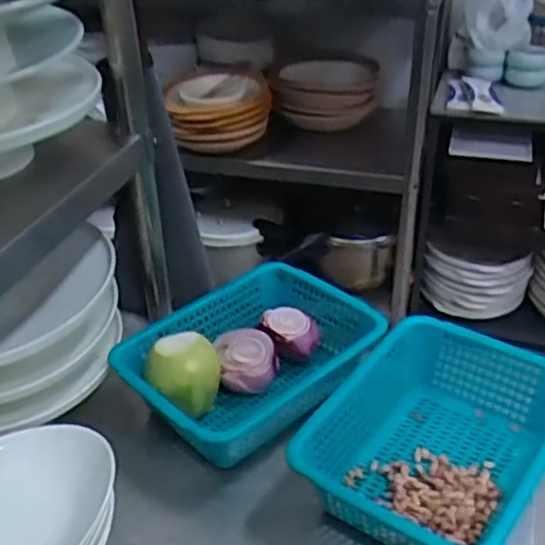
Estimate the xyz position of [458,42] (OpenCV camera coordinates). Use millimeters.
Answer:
(557, -690, 2130)

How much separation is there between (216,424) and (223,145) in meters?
1.43

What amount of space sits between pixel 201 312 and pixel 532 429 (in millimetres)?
439

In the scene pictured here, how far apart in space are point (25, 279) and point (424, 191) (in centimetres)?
142.9

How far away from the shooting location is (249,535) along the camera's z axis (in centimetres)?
73.1

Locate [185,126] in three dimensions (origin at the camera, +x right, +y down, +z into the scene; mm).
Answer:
(-258, -431, 2086)

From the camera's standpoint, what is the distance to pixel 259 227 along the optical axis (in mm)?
2193

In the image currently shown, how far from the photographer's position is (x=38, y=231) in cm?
85.2

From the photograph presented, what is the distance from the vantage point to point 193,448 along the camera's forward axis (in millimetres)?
816

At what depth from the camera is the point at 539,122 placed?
1899 mm

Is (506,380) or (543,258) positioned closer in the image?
(506,380)

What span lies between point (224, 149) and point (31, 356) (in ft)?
4.87

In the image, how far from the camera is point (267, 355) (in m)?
0.88

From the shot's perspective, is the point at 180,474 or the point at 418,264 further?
the point at 418,264

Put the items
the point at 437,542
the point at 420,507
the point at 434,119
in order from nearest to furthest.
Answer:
1. the point at 437,542
2. the point at 420,507
3. the point at 434,119

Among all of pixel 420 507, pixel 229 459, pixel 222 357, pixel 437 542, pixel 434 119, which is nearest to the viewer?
pixel 437 542

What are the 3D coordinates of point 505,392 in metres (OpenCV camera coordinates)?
(0.276, 0.142, 0.832)

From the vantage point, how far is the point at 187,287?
0.99 m

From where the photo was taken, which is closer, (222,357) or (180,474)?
(180,474)

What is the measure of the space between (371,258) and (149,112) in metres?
1.41

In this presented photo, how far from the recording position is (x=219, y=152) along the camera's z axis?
2153 mm

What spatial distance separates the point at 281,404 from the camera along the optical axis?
2.613ft

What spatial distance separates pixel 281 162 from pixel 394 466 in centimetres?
142.7
